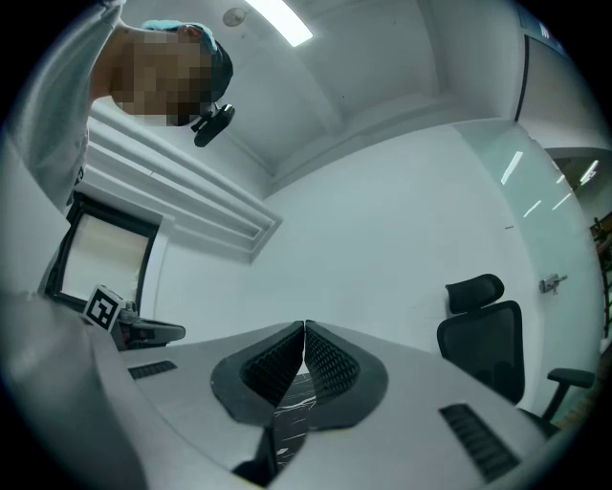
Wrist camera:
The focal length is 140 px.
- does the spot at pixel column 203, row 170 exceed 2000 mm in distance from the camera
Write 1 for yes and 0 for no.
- 0
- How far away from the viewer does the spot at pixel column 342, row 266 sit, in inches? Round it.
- 41 in.
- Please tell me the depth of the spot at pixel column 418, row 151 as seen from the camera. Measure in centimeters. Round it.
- 92 cm.
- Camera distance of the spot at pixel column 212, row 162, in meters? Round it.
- 1.38 m.
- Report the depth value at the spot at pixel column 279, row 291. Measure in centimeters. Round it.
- 130 cm.
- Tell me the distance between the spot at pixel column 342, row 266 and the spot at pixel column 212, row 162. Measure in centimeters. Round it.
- 181 cm.
